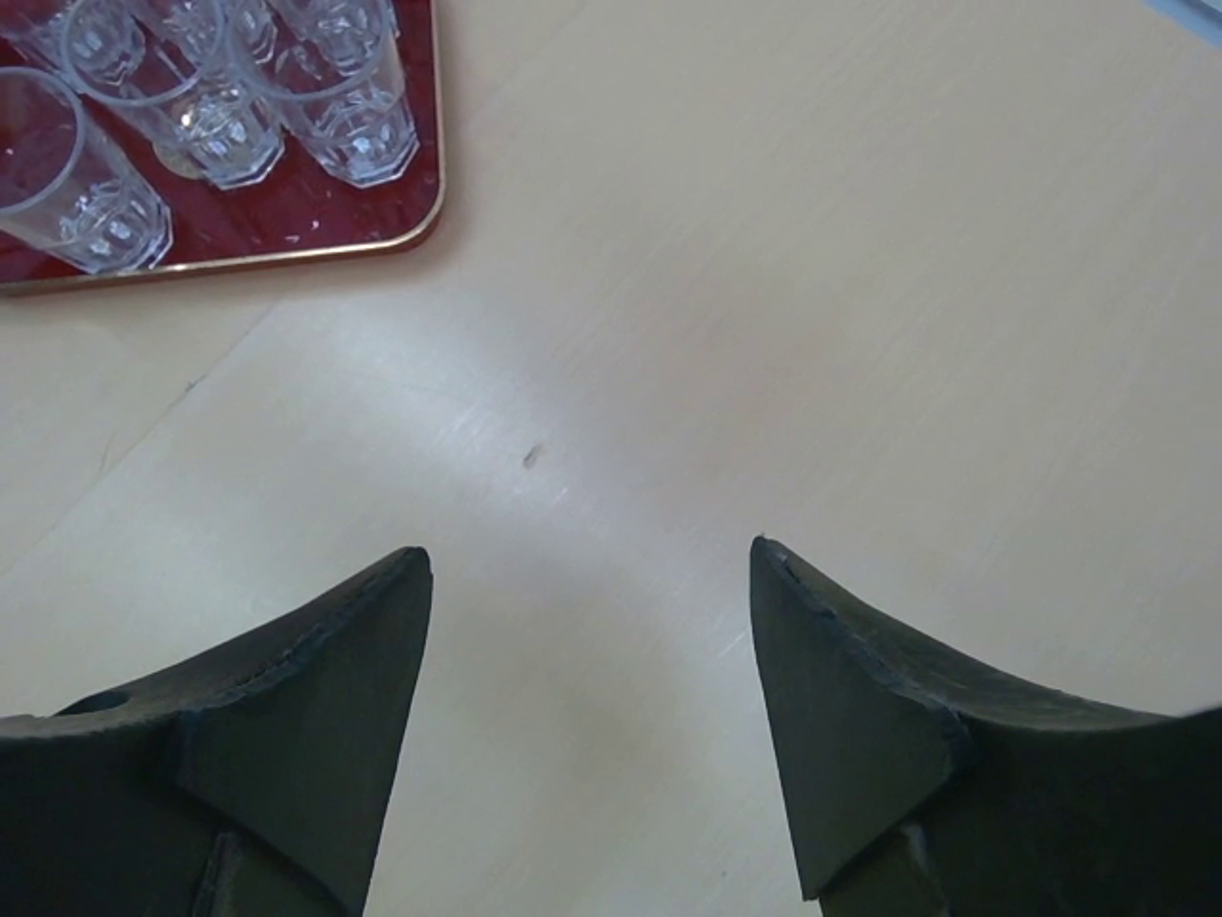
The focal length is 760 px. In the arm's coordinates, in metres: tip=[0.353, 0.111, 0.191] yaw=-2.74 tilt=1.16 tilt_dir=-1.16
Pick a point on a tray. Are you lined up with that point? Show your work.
Tray: at (298, 214)
Spot straight below the gripper: (610, 627)
Error right in the picture ≈ -0.141 m
Error up in the picture ≈ 0.185 m
Picture right, in the arm's axes = (cos(yaw), sin(yaw)) = (cos(-2.74), sin(-2.74)) = (-0.920, -0.391)
Picture up, in the arm's axes = (-sin(yaw), cos(yaw)) = (0.391, -0.920)
Move = error right × picture right + error up × picture up = -0.141 × (-0.920, -0.391) + 0.185 × (0.391, -0.920) = (0.202, -0.115) m
Target = tip + move = (0.353, 0.111) + (0.202, -0.115) = (0.555, -0.004) m
Length of the move = √(0.202² + (-0.115)²) = 0.232 m
Lined up (within 0.02 m)? 0.232 ≥ 0.02, so no
